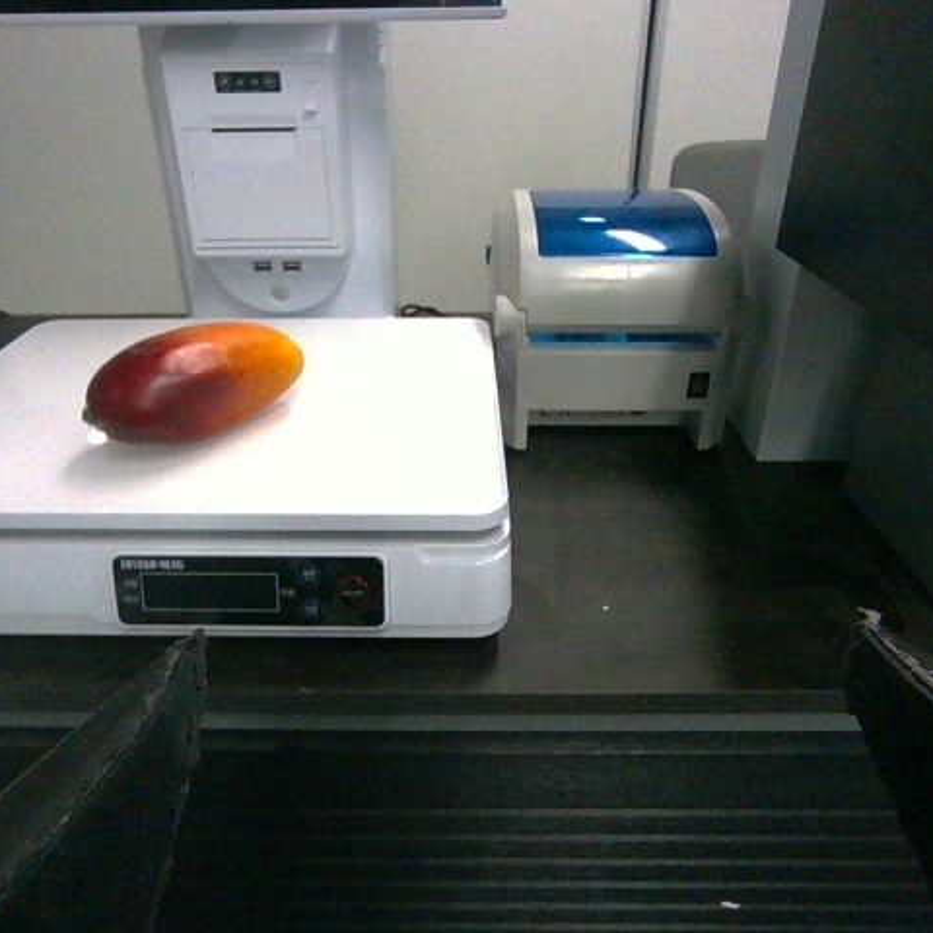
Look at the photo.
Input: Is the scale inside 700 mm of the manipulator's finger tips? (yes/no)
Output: Yes.
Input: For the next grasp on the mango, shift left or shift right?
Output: Left.
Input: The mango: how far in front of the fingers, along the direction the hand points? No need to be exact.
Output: Approx. 294 mm.
